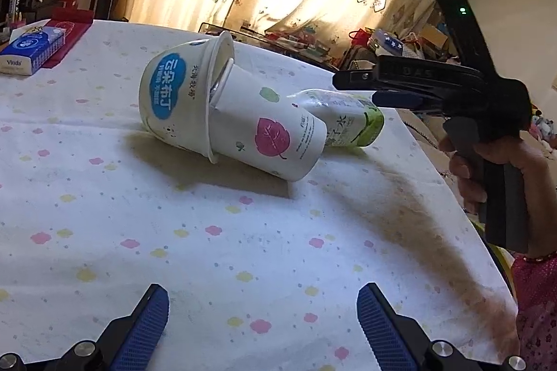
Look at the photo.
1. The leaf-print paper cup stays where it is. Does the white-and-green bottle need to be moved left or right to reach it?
left
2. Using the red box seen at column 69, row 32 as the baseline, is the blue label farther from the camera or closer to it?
closer
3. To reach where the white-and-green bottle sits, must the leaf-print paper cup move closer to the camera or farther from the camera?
farther
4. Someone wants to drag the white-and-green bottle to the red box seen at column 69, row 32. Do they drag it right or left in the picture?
left
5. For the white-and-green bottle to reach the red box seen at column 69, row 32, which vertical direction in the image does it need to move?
up
